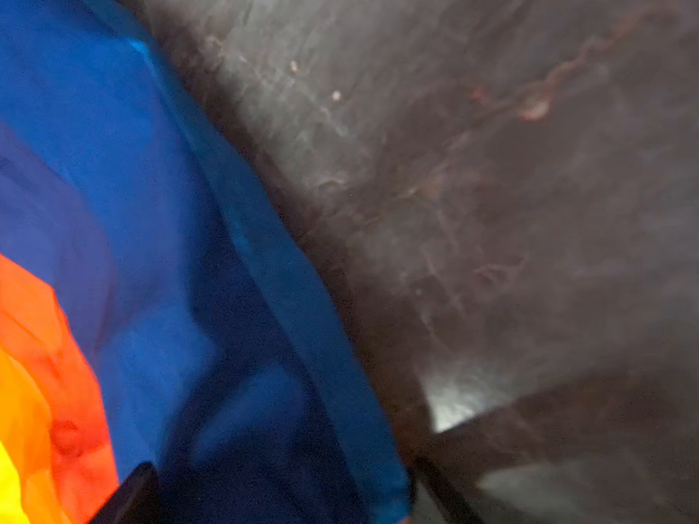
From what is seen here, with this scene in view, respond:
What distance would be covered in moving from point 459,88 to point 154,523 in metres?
0.113

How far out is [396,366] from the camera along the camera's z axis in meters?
0.097

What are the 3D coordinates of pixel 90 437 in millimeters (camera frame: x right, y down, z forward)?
(-128, 82, 165)

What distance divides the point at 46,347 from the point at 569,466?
21.0cm

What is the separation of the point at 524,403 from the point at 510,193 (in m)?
0.040

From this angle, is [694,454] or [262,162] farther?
[262,162]

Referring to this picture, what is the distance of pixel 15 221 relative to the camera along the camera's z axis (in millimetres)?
138

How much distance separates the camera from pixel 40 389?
180 millimetres

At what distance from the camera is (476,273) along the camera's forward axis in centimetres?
8.5

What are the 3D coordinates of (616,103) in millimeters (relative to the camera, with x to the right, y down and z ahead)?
(43, -24, 72)

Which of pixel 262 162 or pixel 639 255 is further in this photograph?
pixel 262 162

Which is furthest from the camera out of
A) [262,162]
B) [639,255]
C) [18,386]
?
[18,386]

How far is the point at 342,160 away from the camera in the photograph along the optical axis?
93 mm

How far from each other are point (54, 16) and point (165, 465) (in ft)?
0.384

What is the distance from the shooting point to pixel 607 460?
0.081 m

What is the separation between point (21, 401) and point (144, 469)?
18.0 centimetres

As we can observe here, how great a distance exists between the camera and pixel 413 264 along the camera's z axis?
0.090 m

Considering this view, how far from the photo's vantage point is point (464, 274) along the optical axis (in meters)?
0.086

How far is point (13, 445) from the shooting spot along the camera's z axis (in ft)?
0.627

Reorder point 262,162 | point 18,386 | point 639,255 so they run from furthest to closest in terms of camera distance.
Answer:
point 18,386
point 262,162
point 639,255

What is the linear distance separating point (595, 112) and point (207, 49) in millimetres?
94

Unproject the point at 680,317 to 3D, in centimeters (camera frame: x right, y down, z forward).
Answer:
(5.3, 0.9, 7.3)
